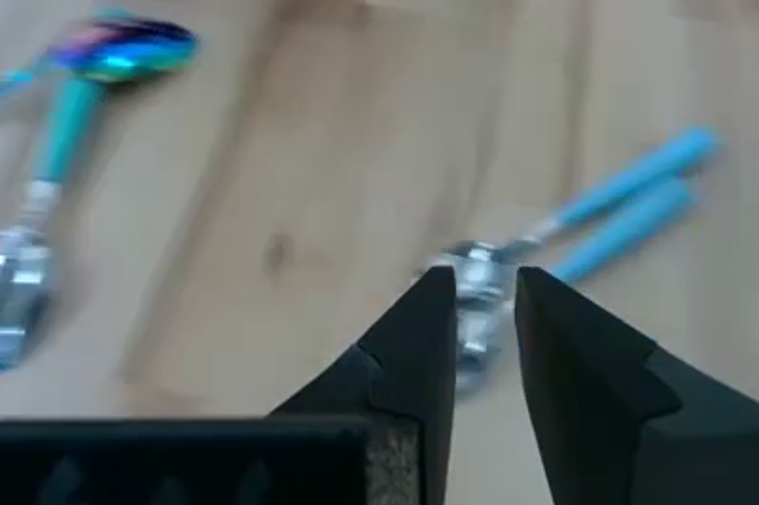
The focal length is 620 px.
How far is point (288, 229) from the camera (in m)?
0.28
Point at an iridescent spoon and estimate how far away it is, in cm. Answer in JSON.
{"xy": [125, 50], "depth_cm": 31.0}
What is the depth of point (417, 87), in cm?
31.7
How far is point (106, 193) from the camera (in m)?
0.29
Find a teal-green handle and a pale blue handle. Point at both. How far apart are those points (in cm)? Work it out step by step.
Teal-green handle: at (78, 101), depth ≈ 30.2 cm
Pale blue handle: at (676, 157), depth ≈ 28.4 cm
Difference in the image plane ≈ 29.1 cm
Depth difference = 30.2 − 28.4 = 1.8 cm
Straight-line distance = √(difference in the image plane² + depth difference²) = √(29.1² + 1.8²) = 29.2 cm
